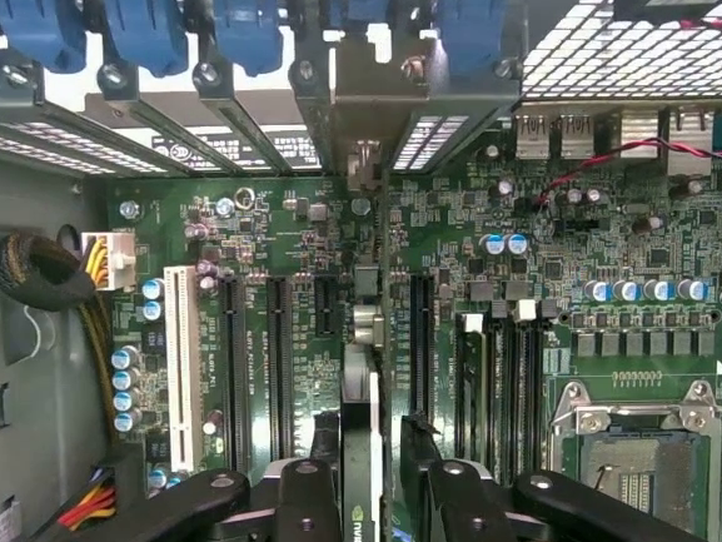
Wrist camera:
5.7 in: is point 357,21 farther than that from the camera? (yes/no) no
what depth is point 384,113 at That's 11.4 cm.
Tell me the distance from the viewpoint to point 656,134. Depth: 18.6 cm.
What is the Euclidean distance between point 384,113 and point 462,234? That's roughly 10.9 cm.
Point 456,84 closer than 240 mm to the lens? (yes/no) yes
